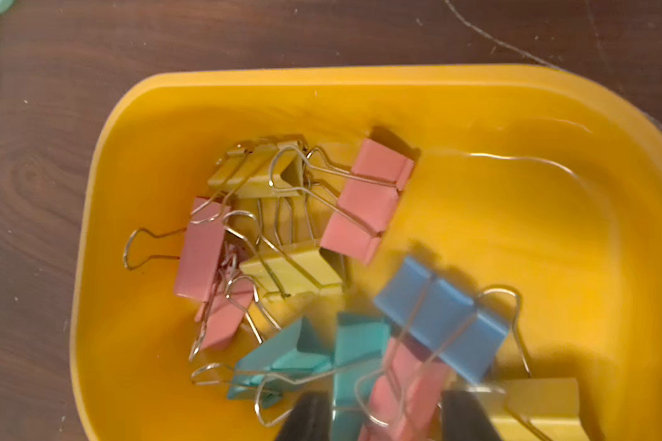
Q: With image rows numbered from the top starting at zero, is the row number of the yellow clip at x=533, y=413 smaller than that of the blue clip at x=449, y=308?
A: No
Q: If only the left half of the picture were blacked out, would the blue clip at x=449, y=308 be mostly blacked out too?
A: No
